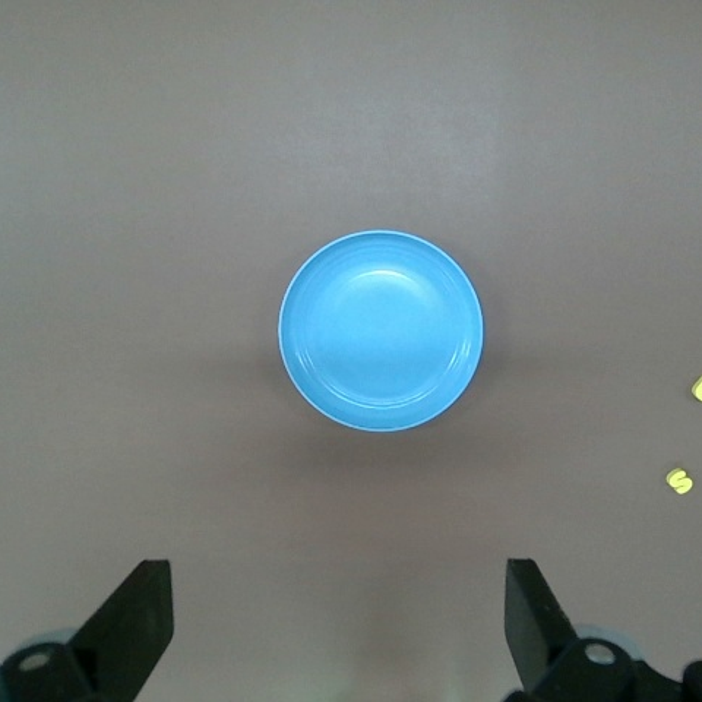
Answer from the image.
the blue plate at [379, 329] distance from fingertips (inches):
16.2
